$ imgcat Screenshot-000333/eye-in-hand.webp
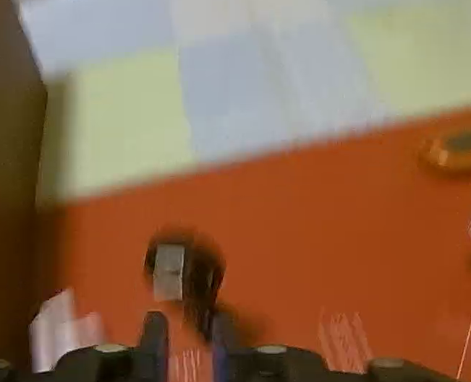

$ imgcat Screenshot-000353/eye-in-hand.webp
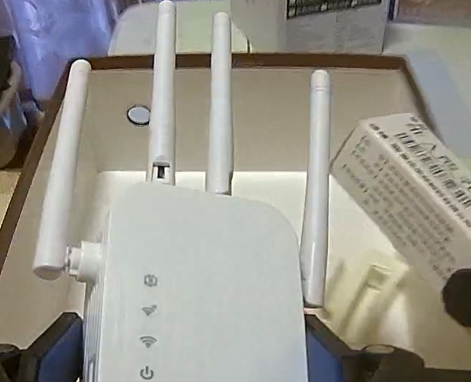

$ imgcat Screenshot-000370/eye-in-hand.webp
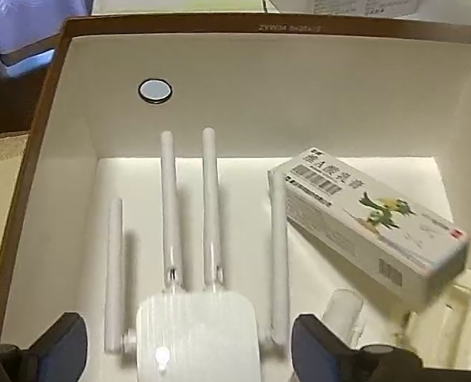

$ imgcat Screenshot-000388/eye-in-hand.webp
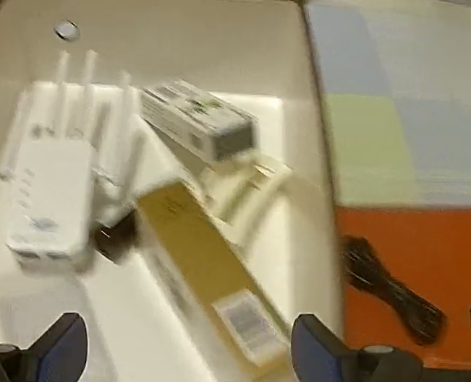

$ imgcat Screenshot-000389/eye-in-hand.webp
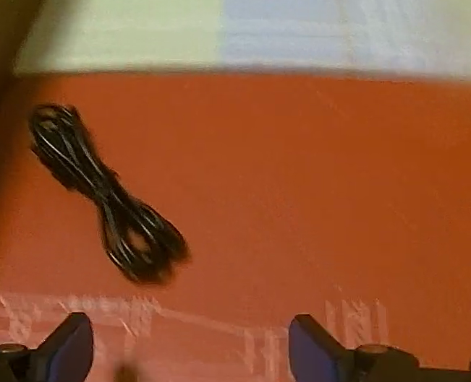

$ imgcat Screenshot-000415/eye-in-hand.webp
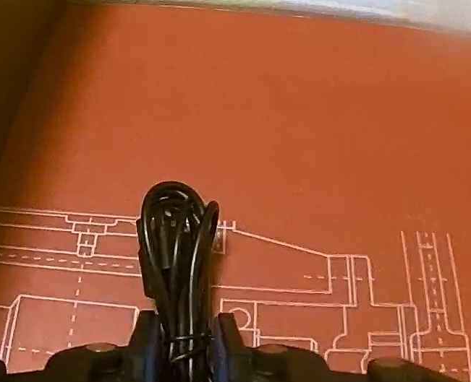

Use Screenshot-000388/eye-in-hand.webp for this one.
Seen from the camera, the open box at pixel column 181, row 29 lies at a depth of 445 mm.
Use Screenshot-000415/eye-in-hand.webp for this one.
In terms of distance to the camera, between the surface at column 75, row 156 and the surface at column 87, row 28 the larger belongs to the surface at column 87, row 28.
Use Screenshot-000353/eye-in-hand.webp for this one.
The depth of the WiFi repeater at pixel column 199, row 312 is 125 mm.
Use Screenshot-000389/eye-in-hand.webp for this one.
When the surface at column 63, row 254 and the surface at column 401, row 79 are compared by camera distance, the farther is the surface at column 401, row 79.
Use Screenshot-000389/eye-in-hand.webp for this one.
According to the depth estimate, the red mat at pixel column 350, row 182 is 242 mm from the camera.
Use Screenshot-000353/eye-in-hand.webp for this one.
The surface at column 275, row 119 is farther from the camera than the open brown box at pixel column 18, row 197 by 121 mm.
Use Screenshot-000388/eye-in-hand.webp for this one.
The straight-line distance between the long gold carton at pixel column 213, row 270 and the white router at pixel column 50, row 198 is 127 mm.
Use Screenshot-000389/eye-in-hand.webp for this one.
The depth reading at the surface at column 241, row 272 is 216 mm.
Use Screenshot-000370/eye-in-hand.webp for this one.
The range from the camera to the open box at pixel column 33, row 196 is 214 mm.
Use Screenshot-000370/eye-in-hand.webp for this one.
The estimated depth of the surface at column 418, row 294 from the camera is 254 mm.
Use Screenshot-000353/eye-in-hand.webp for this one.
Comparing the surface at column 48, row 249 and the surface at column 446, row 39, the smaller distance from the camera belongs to the surface at column 48, row 249.
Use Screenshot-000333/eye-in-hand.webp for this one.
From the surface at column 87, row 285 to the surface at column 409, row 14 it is 357 mm.
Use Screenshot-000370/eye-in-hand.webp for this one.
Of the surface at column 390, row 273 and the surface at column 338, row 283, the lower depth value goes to the surface at column 390, row 273.
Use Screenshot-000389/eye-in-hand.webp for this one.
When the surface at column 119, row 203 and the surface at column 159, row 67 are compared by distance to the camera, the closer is the surface at column 119, row 203.
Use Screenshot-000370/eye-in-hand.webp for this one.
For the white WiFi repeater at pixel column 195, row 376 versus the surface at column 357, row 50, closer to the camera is the white WiFi repeater at pixel column 195, row 376.
